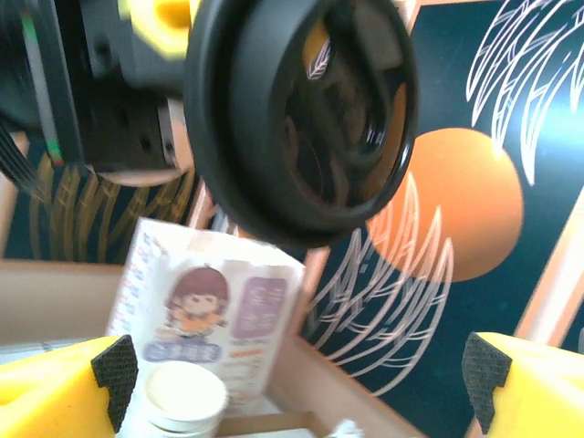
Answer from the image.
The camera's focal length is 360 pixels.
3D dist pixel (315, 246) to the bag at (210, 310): 35.3 cm
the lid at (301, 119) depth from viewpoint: 9.2 cm
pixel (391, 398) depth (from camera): 53.4 cm
